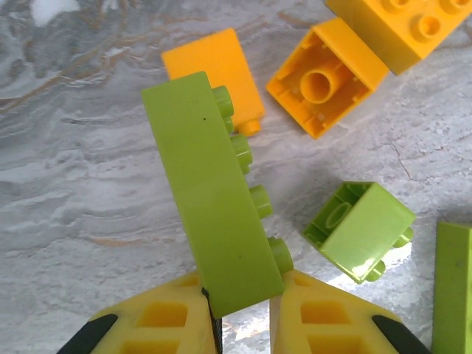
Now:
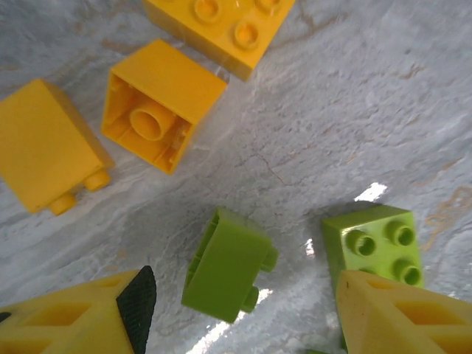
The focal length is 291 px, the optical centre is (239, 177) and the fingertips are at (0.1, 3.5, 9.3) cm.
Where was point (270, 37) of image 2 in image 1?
[446, 33]
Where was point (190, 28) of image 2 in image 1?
[374, 11]
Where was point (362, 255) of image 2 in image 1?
out of view
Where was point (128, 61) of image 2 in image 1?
[325, 25]
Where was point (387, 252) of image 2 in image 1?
out of view
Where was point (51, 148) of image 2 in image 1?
[227, 88]
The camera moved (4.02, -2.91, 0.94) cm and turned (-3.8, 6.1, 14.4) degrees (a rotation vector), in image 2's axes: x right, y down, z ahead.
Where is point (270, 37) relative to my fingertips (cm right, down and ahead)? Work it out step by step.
In image 1: (446, 33)
Lens distortion: small
Corrected for the turn = (446, 33) rotated by (3.8, -6.1, -14.4) degrees = (367, -25)
Parallax in x = 367 - 270 = 97 px
Pixels from centre = 367 - 239 = 128 px
Depth = (focal length * move right - pixels from centre * move ahead) / parallax = (291 * 4.02 - 128 * 0.94) / 97 = (1169.82 - 120.32) / 97 = 1049.5 / 97 = 10.8 cm
Right of the camera = (x - centre x) * depth / focal length = (270 - 239) * 10.8 / 291 = 1.2 cm
Down from the camera = (y - centre y) * depth / focal length = (37 - 177) * 10.8 / 291 = -5.2 cm
From the fingertips = (right, down, depth) - fingertips = (1.2, -5.2, 10.8) - (0.1, 3.5, 9.3) = (1.1, -8.7, 1.5) cm
Would closing now pinch that exact spot? no
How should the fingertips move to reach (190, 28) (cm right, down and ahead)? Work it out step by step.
In image 1: (374, 11)
Lens distortion: small
Corrected for the turn = (374, 11) rotated by (3.8, -6.1, -14.4) degrees = (296, -34)
Parallax in x = 296 - 190 = 106 px
Pixels from centre = 296 - 239 = 57 px
Depth = (focal length * move right - pixels from centre * move ahead) / parallax = (291 * 4.02 - 57 * 0.94) / 106 = (1169.82 - 53.58) / 106 = 1116.24 / 106 = 10.5 cm
Right of the camera = (x - centre x) * depth / focal length = (190 - 239) * 10.5 / 291 = -1.8 cm
Down from the camera = (y - centre y) * depth / focal length = (28 - 177) * 10.5 / 291 = -5.4 cm
From the fingertips = (right, down, depth) - fingertips = (-1.8, -5.4, 10.5) - (0.1, 3.5, 9.3) = (-1.9, -8.9, 1.2) cm
Would closing now pinch that exact spot? no
